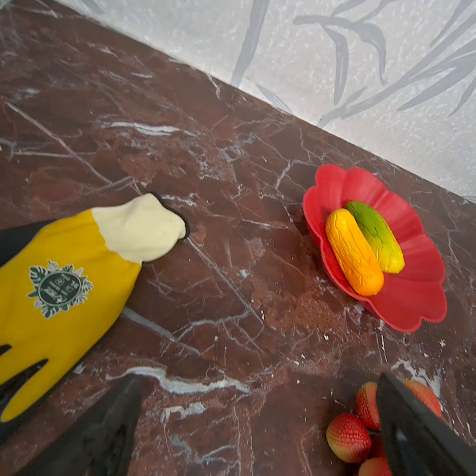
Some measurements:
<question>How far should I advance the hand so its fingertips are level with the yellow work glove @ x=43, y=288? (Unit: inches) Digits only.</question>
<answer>4.3</answer>
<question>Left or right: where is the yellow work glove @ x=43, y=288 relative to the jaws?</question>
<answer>left</answer>
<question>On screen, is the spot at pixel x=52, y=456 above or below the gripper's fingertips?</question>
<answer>below</answer>
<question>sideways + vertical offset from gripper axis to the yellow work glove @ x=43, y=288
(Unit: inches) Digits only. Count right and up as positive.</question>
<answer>-6.5, -1.5</answer>
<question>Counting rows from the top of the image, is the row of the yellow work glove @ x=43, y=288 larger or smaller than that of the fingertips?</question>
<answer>smaller</answer>
